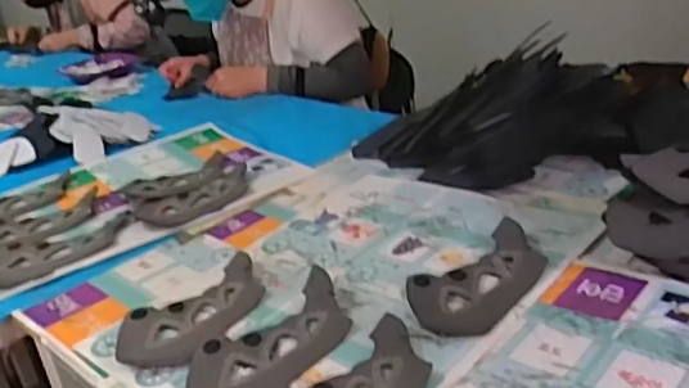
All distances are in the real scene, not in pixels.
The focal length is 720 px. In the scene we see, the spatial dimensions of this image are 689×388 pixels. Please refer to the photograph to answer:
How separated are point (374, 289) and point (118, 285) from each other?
33.8 centimetres

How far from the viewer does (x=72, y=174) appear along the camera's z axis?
1326 millimetres

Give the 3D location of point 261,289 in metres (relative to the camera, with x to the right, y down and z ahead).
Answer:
(-0.101, 0.117, 0.874)

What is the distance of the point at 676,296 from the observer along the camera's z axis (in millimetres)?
758

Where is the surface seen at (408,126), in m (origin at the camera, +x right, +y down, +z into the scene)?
(0.113, -0.120, 1.280)

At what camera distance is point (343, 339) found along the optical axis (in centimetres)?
76.5

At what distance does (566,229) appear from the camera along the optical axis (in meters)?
0.910

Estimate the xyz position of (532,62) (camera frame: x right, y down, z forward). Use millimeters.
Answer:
(307, -215, 1171)

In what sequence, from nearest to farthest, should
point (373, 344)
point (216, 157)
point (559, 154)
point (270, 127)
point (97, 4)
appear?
point (373, 344) → point (559, 154) → point (216, 157) → point (270, 127) → point (97, 4)

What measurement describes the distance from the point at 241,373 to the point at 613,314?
391mm

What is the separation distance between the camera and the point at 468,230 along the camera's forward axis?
3.137ft

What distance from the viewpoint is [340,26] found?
170.1 centimetres

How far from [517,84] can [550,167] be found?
142 millimetres

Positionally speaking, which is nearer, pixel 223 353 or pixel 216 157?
pixel 223 353

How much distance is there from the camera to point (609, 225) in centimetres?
85.2

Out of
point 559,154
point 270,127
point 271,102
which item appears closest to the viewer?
point 559,154

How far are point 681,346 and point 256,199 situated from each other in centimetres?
65.1

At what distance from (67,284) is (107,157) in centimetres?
49.4

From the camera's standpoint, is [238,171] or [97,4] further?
[97,4]

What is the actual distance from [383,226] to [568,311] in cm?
30.9

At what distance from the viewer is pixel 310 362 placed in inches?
29.10

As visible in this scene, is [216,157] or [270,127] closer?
[216,157]

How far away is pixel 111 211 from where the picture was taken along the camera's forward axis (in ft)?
3.717
